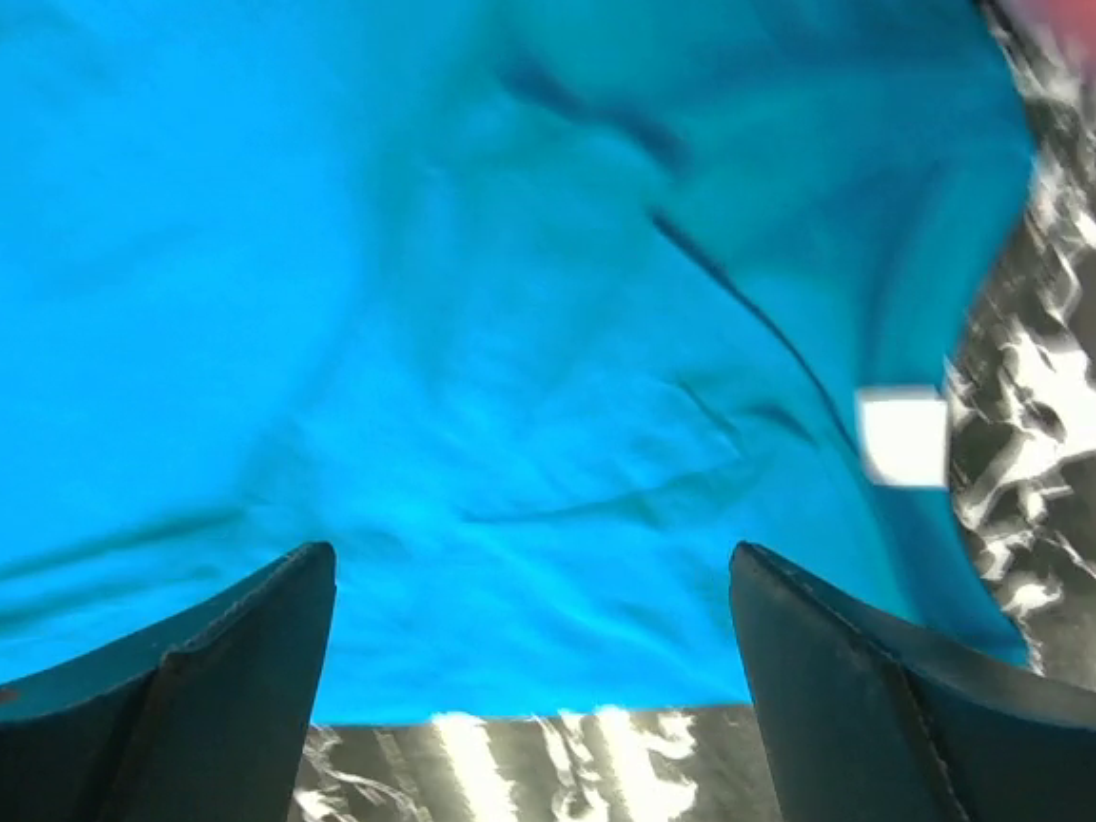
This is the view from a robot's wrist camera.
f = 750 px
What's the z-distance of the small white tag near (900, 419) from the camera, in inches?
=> roughly 8.0 in
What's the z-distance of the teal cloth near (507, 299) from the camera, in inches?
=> roughly 8.5 in
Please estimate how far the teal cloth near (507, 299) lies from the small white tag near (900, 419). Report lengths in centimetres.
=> roughly 11.5 cm
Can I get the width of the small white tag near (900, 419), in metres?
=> roughly 0.023 m
